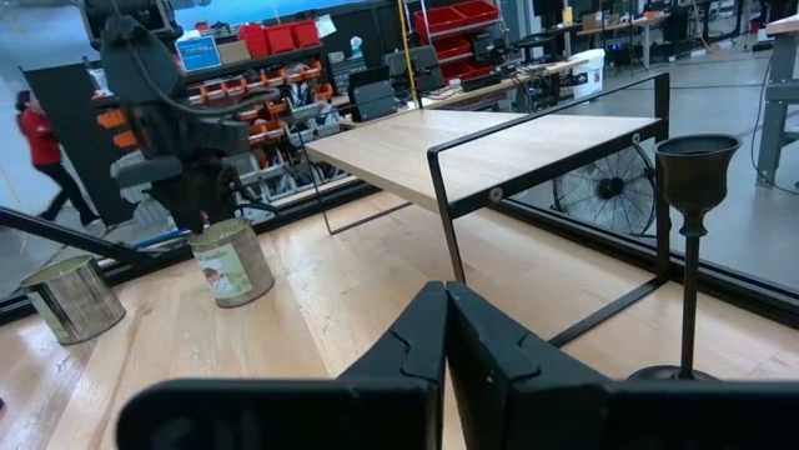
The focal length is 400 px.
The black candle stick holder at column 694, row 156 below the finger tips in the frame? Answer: No.
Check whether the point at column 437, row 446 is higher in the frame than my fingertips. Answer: No.
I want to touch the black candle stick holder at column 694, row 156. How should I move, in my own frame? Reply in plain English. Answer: 116 millimeters right, 23 millimeters up and 77 millimeters forward to reach the black candle stick holder.
